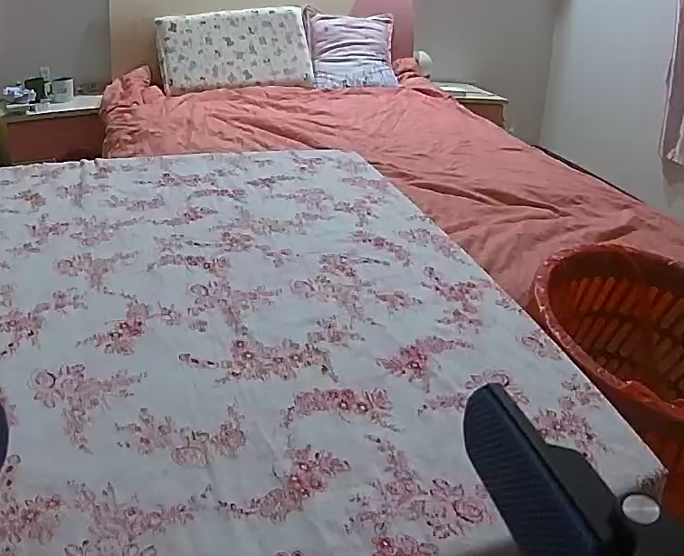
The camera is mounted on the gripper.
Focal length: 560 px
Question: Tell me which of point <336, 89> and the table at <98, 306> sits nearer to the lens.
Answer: table at <98, 306>

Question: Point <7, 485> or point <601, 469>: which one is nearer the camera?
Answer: point <7, 485>

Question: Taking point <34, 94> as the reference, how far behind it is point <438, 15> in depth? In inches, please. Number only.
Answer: 29.8

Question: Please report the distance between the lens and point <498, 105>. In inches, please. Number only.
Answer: 106.9

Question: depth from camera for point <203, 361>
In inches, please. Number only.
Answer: 13.2

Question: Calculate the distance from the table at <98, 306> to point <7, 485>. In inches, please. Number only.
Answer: 6.6

